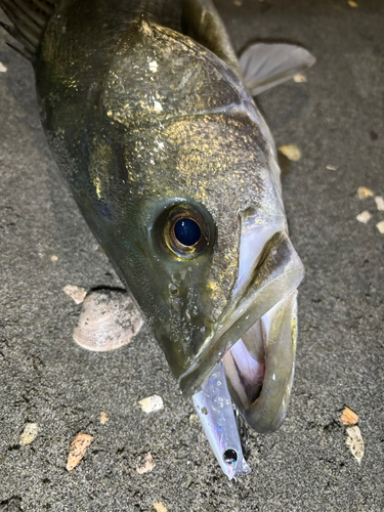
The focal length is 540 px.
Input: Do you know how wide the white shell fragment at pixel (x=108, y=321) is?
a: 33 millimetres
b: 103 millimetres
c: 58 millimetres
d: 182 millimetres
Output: a
